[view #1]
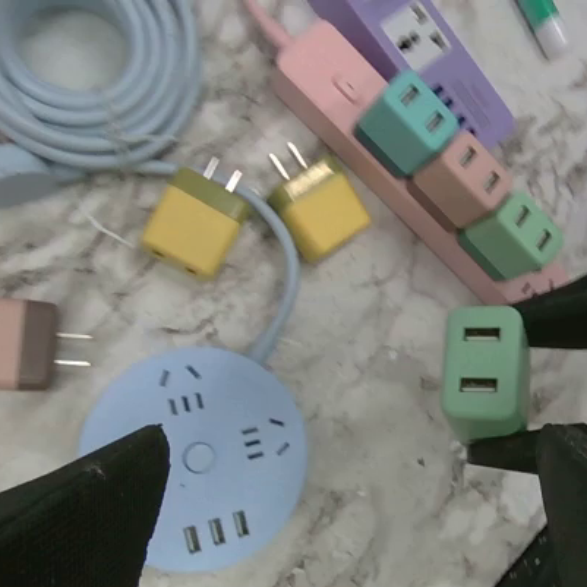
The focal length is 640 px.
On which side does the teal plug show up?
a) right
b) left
a)
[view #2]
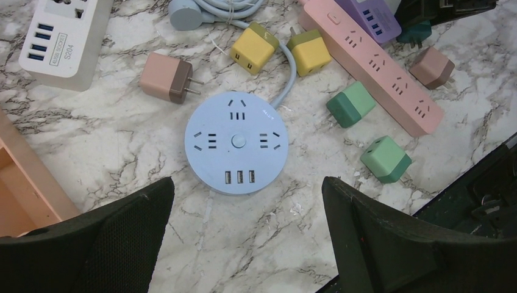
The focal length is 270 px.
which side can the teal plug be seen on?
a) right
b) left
a)
